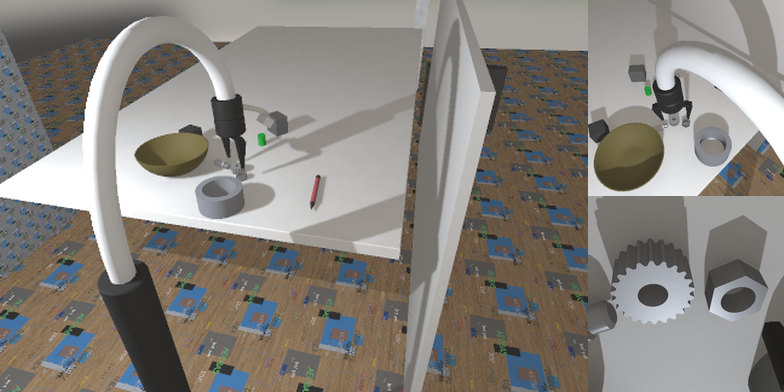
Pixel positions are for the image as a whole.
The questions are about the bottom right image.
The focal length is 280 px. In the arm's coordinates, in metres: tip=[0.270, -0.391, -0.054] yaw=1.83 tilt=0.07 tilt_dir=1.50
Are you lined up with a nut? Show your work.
Nut: at (739, 299)
Spot straight below the gripper: (668, 306)
Gap right in the picture ≈ 0.037 m
Gap up in the picture ≈ -0.011 m (as if seen from straight overhead; perspective puts the point's pixel above the landing spot)
Picture right, in the arm's axes = (cos(yaw), sin(yaw)) = (cos(1.83), sin(1.83)) = (-0.256, 0.967)
Picture up, in the arm's axes = (-sin(yaw), cos(yaw)) = (-0.967, -0.256)
Move = gap right × picture right + gap up × picture up = 0.037 × (-0.256, 0.967) + (-0.011) × (-0.967, -0.256) = (0.001, 0.039) m
New position = tip + move = (0.270, -0.391) + (0.001, 0.039) = (0.271, -0.352) m
Length of the move = √(0.001² + 0.039²) = 0.039 m
Lined up (within 0.02 m)? 0.039 ≥ 0.02, so no
